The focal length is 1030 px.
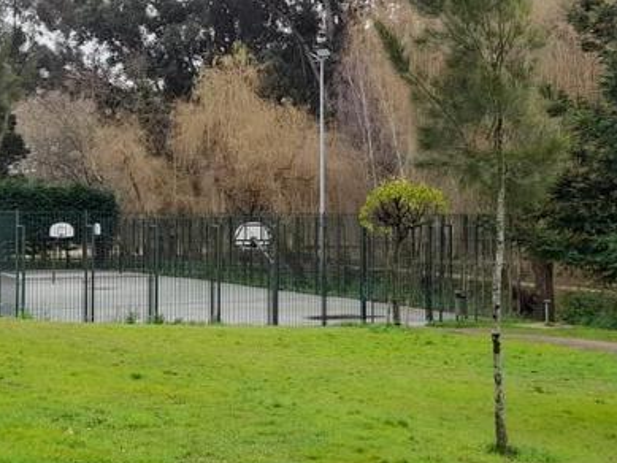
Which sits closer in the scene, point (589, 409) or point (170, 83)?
point (589, 409)

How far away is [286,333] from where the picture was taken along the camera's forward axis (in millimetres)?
19747

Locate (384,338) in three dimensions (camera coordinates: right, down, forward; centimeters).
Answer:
(141, 198, 1941)

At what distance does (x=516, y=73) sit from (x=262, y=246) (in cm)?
1766

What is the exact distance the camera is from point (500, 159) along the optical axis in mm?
9583

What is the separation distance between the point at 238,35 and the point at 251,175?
13.6 meters

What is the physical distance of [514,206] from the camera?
33.6 feet

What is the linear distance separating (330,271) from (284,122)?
48.7ft

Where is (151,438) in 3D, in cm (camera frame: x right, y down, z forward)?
(-132, 173, 866)

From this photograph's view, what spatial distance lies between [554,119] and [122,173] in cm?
3386

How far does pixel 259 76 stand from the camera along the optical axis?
44486 mm

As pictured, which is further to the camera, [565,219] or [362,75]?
[362,75]

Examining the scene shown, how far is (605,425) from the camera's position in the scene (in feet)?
38.3

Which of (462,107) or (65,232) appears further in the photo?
(65,232)

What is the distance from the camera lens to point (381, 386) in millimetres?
13378

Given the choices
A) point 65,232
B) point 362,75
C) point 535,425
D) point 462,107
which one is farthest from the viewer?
point 362,75

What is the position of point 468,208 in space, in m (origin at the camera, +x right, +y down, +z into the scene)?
(4.27, -0.63, 27.87)

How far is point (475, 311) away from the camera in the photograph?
24967 millimetres

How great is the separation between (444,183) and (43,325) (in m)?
12.6

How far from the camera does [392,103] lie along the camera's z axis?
108 ft

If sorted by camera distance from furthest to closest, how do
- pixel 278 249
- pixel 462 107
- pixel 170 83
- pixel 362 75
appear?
pixel 170 83
pixel 362 75
pixel 278 249
pixel 462 107

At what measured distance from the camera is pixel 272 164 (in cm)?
3981

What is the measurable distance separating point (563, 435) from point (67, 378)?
5.50 m
